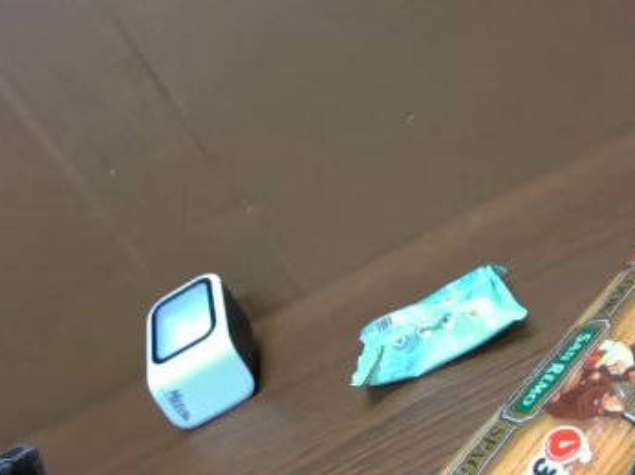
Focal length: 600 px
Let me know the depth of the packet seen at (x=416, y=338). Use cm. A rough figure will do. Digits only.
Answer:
44
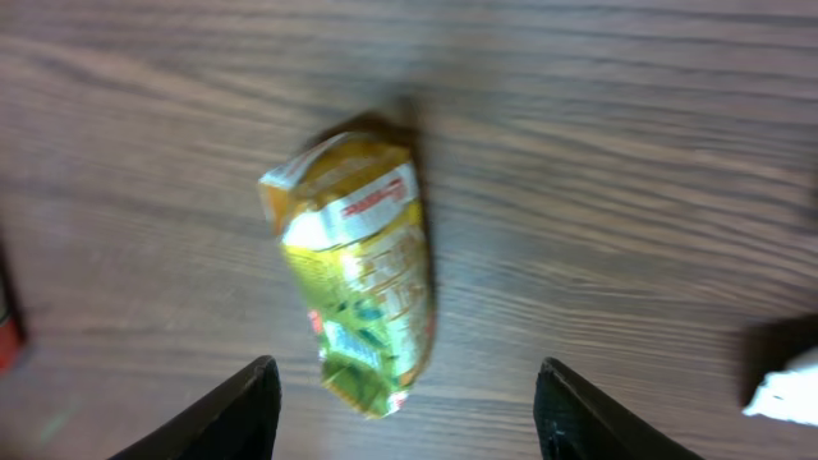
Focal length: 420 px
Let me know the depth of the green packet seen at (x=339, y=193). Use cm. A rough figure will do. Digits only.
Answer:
15
